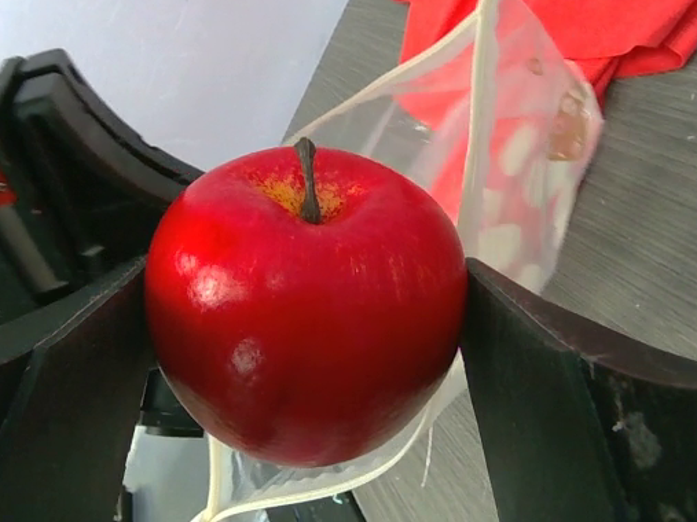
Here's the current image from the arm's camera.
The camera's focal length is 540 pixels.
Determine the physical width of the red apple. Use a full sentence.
For the red apple, the width is 0.069 meters.
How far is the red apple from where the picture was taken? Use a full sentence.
The camera sees the red apple at a depth of 0.099 meters.
